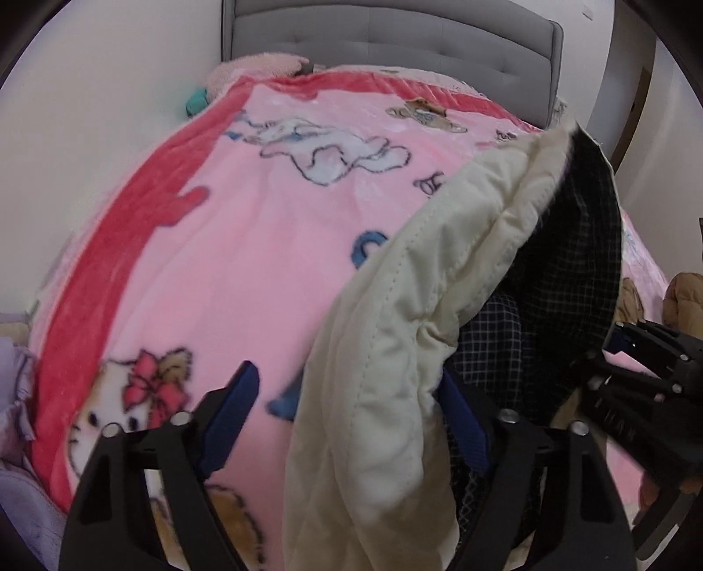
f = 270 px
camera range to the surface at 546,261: 134 mm
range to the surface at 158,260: 226 mm
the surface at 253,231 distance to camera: 255 mm
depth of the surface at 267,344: 188 mm
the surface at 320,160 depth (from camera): 351 mm
